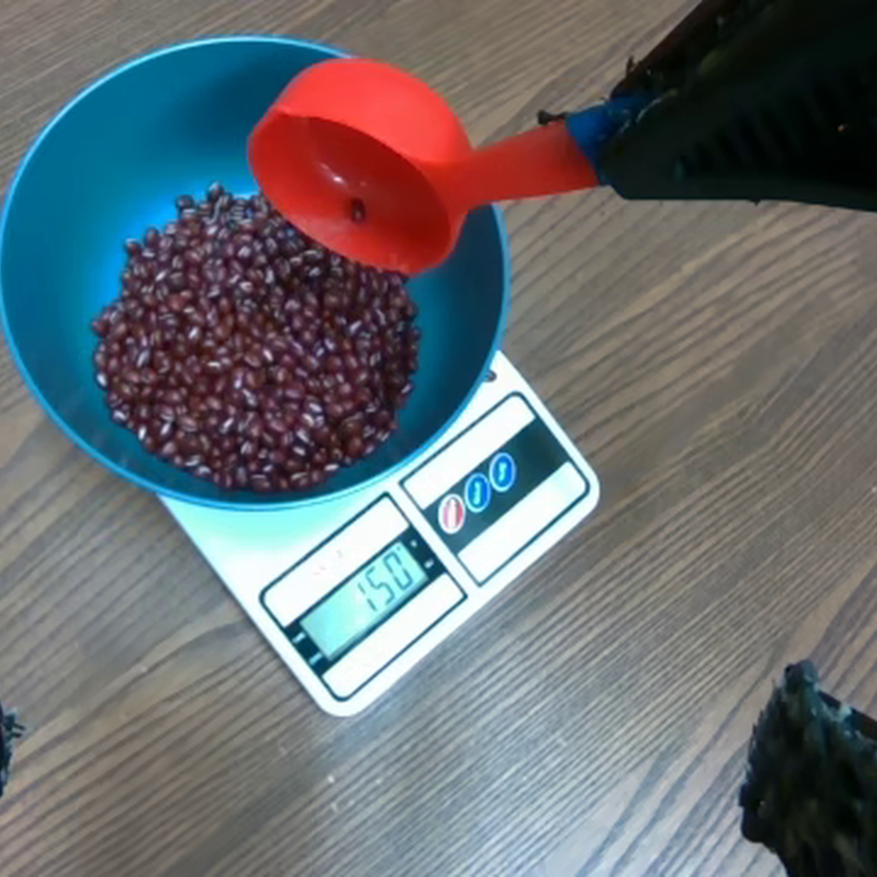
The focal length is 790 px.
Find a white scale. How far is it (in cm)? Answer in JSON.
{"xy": [366, 571], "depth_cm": 32.3}
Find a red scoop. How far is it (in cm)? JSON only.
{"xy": [376, 179], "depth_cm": 22.5}
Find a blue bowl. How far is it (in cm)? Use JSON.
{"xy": [149, 135], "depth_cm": 29.5}
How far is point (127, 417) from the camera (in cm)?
28.9
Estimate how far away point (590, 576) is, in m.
0.352
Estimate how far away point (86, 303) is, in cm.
29.9
